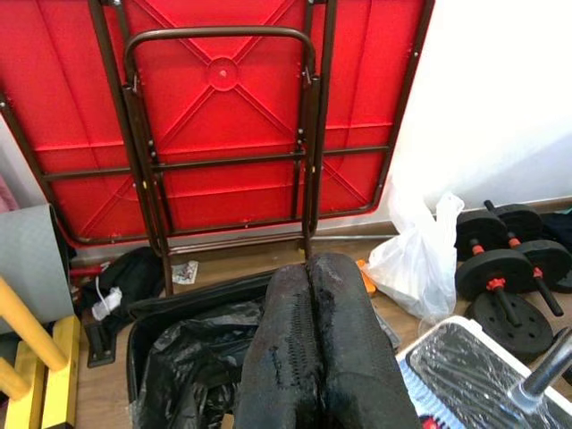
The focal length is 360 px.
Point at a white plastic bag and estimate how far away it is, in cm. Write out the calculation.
Location: (412, 267)
Endpoints: (405, 310), (424, 203)
Span in the image = sqrt((424 - 405)^2 + (310 - 203)^2) = 109 px
True span: about 31.6 cm
Distance from the camera = focal length * true span / span in the image = 360 * 31.6 / 109 = 104.4 cm
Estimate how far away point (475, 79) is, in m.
0.973
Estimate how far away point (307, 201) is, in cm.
92.8
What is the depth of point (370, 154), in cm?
96.8
